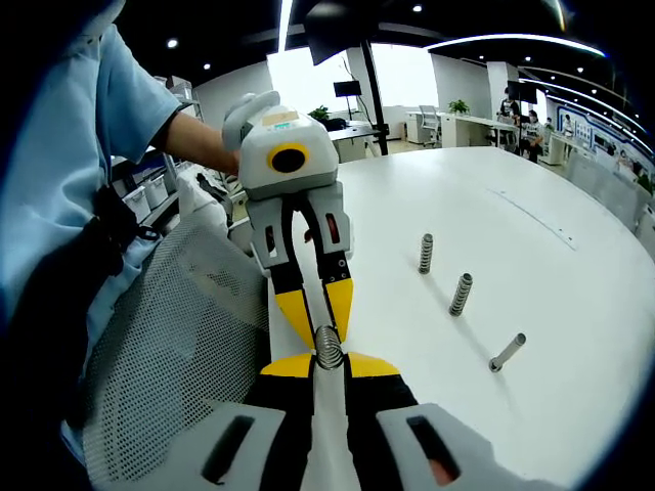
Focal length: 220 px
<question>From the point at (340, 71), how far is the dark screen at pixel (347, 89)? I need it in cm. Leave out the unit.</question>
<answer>67.0</answer>
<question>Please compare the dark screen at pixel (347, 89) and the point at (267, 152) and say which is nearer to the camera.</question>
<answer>point at (267, 152)</answer>
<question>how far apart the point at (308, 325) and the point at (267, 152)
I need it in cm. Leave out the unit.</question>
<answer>12.2</answer>
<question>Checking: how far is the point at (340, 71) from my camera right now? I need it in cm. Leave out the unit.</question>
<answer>320.0</answer>
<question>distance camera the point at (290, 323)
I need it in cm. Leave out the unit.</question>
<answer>25.6</answer>
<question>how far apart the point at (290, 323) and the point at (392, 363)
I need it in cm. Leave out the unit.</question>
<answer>13.2</answer>
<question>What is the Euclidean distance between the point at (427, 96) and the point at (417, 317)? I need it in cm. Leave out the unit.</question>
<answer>543.9</answer>
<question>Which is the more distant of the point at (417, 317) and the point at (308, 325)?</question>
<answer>point at (417, 317)</answer>
